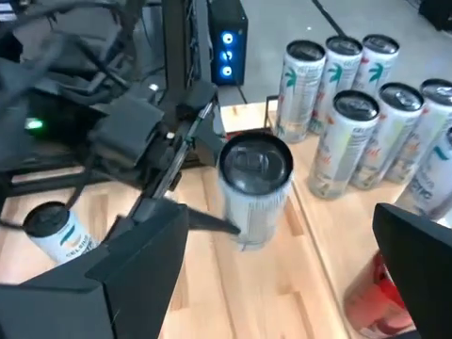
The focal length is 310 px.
Question: Which ways, and how much each, should the gripper shift so its fingertips land on the Arctic Vibe can at (399, 98)? Tell me briefly.
Answer: 15.5 centimeters right, 0.5 centimeters up and 27.0 centimeters forward, relative to the hand.

Question: how far from the white can at (380, 46) are the gripper tips right now
Tell me briefly.
Answer: I estimate 41.5 centimeters.

